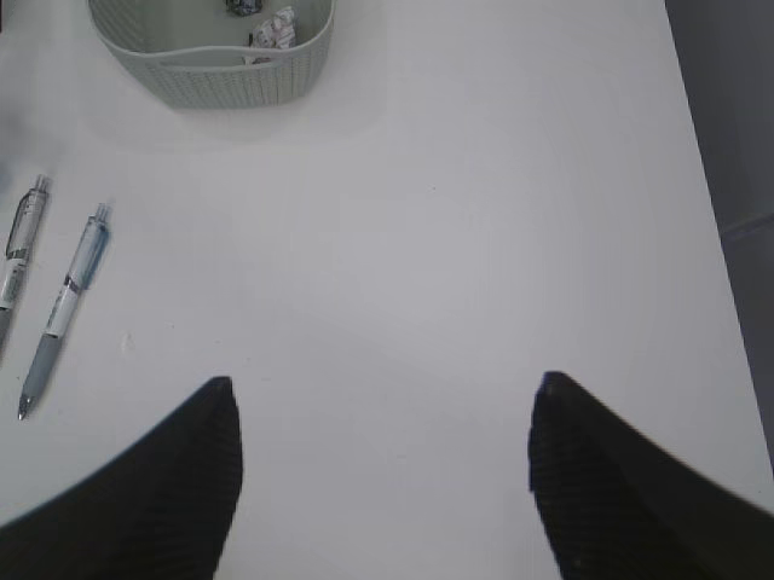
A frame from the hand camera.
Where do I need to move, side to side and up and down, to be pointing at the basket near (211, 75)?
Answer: Left: 0.105 m, then up: 0.027 m.
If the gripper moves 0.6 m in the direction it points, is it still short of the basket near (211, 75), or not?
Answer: No.
